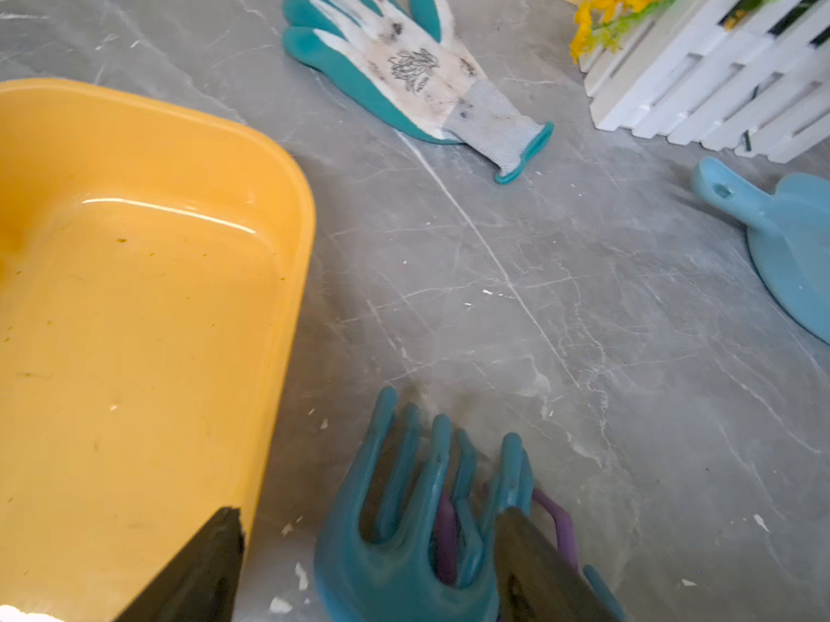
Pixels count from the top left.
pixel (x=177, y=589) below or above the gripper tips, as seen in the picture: Below
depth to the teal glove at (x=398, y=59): 0.29 m
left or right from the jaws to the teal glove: Right
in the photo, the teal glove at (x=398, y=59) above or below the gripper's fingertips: Above
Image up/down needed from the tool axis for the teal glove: Up
